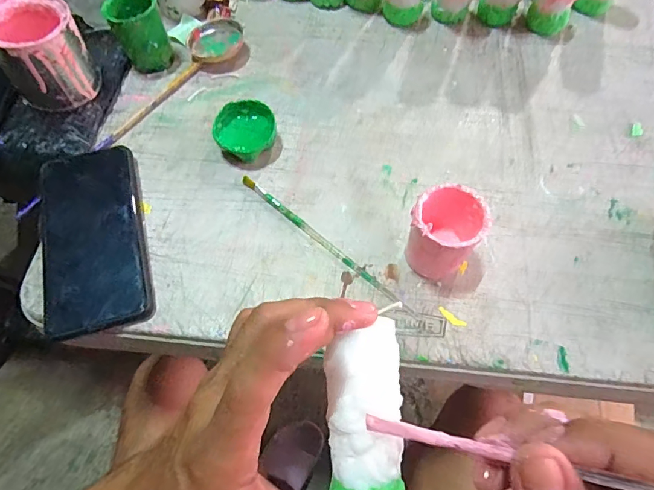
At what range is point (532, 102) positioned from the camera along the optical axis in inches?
17.12

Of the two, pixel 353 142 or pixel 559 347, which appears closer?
pixel 559 347

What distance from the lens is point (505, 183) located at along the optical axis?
1.272ft

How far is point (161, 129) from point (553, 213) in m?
0.365

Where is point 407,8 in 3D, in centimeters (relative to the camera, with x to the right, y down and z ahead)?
(8.7, -25.5, 47.0)

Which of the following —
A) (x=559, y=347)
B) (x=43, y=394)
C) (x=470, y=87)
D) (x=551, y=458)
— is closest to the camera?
(x=551, y=458)

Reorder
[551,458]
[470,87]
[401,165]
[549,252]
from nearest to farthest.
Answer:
[551,458], [549,252], [401,165], [470,87]

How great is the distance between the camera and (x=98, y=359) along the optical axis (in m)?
1.033

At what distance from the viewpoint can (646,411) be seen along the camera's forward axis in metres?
1.037

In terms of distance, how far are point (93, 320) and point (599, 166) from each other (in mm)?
448

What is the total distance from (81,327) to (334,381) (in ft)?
0.675

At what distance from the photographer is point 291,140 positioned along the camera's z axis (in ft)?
1.340

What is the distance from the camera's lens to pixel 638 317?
331 mm

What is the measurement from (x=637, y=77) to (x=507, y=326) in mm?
327

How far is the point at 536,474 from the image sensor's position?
0.508 ft

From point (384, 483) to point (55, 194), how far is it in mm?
337

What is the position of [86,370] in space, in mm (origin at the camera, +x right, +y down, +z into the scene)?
(-564, 294, 1025)

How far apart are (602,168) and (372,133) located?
0.698 ft

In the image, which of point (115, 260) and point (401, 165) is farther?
point (401, 165)

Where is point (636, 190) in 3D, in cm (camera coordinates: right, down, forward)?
(27.5, -4.9, 38.5)

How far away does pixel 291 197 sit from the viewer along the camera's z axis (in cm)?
37.8

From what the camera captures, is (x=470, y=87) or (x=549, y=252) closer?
(x=549, y=252)

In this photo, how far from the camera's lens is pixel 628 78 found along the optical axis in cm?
45.3
